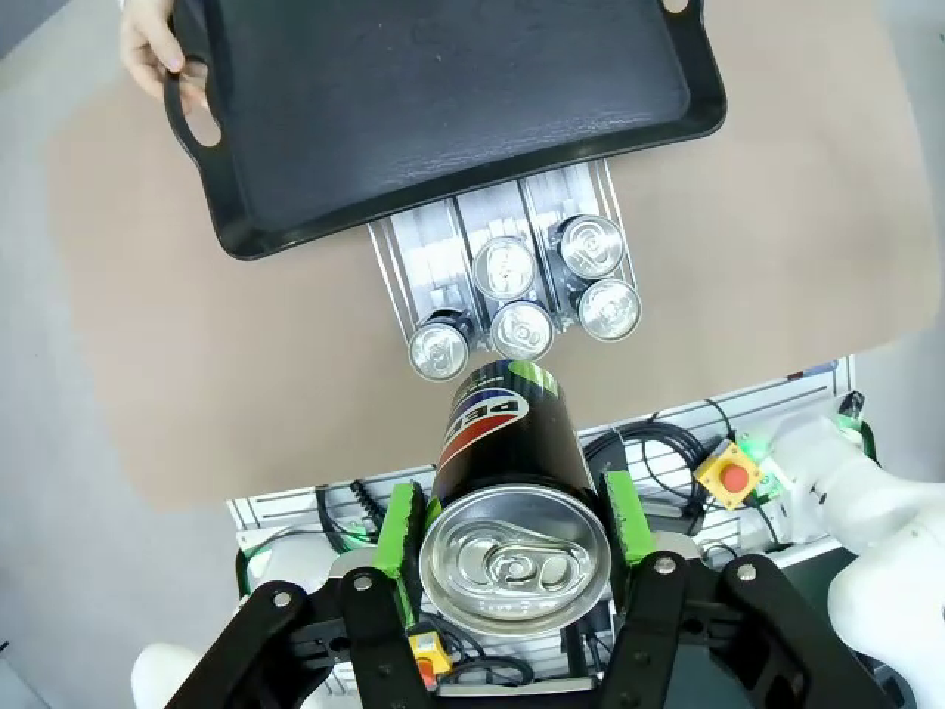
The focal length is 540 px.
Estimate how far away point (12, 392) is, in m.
1.67
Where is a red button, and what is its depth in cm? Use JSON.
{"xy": [733, 479], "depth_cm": 64.7}
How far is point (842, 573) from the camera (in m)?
0.43
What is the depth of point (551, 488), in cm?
12.5
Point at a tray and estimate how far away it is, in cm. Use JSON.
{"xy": [362, 111], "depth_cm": 38.3}
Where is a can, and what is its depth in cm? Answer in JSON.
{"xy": [523, 328], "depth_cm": 43.4}
